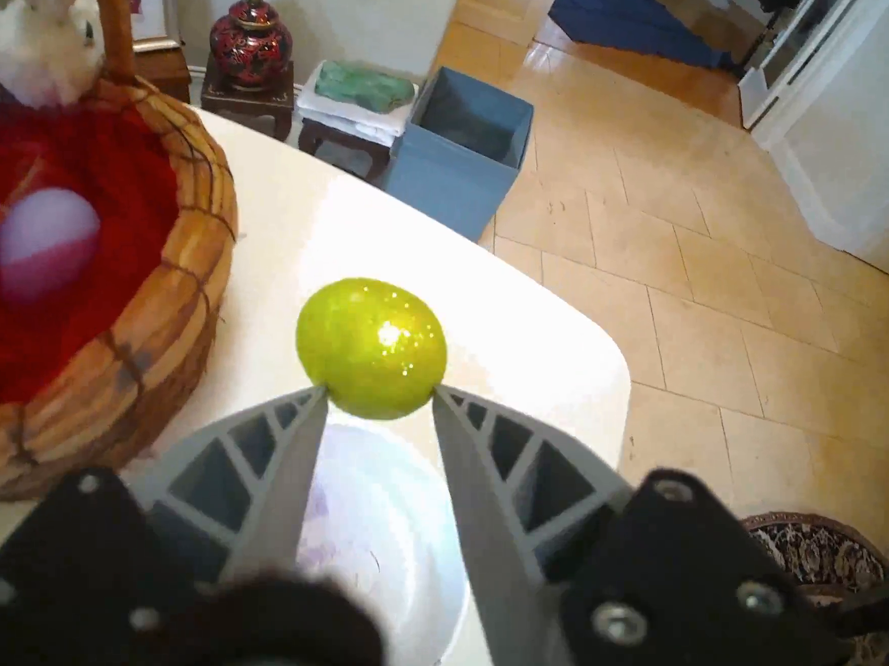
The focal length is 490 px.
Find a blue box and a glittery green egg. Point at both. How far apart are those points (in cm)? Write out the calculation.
Blue box: at (463, 154), depth ≈ 129.2 cm
Glittery green egg: at (371, 348), depth ≈ 11.2 cm
Offset across the image ≈ 37.0 cm
Depth offset = 129.2 - 11.2 = 118.0 cm
Straight-line distance = sqrt(offset across the image^2 + depth offset^2) = sqrt(37.0^2 + 118.0^2) = 123.7 cm
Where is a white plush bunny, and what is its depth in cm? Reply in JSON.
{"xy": [20, 29], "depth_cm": 21.3}
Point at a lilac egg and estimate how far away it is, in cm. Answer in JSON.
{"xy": [49, 242], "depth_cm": 18.3}
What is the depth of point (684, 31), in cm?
348.5
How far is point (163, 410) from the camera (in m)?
0.237
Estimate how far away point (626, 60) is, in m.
2.874
